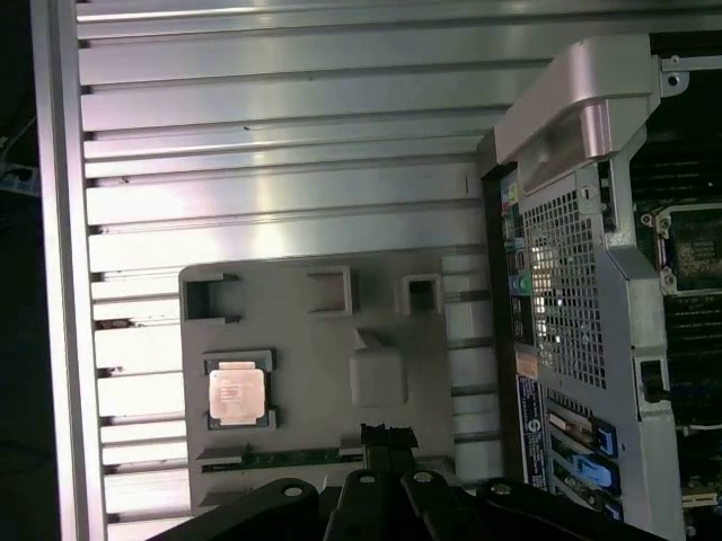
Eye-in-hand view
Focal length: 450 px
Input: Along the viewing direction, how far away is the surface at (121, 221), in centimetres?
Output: around 37.1cm
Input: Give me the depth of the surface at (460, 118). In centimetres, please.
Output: around 38.3cm
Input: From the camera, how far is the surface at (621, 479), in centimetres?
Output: around 22.6cm
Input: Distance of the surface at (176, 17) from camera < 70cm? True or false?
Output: true
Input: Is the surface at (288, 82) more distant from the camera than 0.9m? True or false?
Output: false
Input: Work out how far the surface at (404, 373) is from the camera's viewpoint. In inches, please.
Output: around 9.1in
